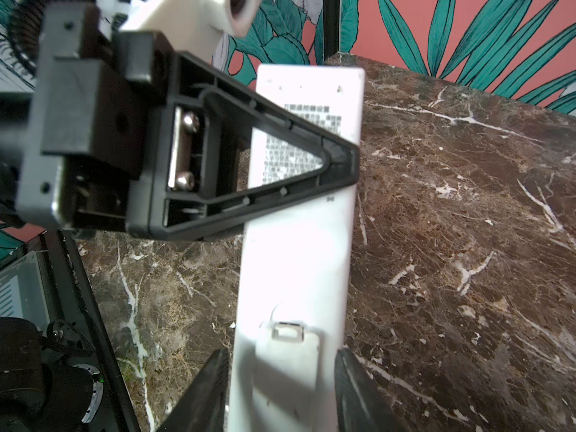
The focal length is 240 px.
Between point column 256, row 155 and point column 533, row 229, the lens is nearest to point column 256, row 155.
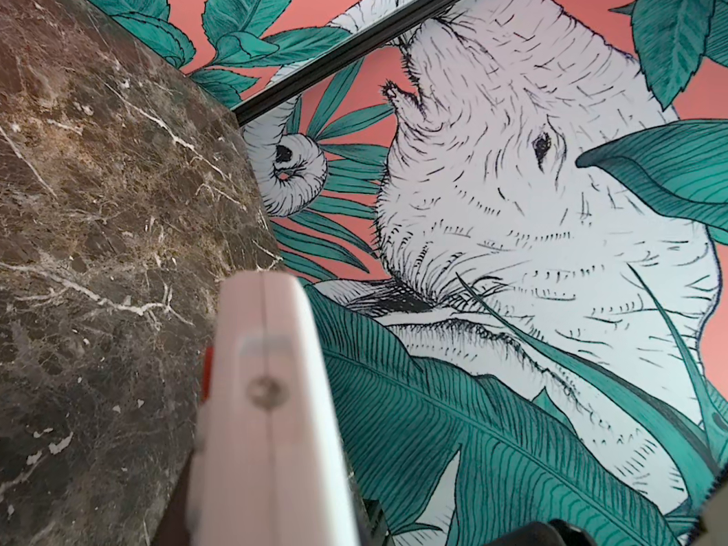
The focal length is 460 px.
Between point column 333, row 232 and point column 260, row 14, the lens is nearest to point column 260, row 14.
